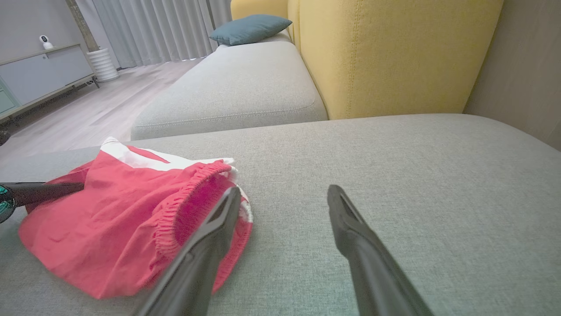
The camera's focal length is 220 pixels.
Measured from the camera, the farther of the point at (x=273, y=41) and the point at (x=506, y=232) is the point at (x=273, y=41).
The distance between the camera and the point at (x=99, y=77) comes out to 268 centimeters.
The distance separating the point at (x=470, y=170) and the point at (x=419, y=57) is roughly 29 centimeters.
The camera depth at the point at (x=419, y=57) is 42 centimeters.
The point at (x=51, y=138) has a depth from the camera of 146 centimeters.
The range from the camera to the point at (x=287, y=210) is 22 centimeters.
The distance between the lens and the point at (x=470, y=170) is 25 centimeters.
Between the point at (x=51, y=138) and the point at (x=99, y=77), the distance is 173 centimeters.
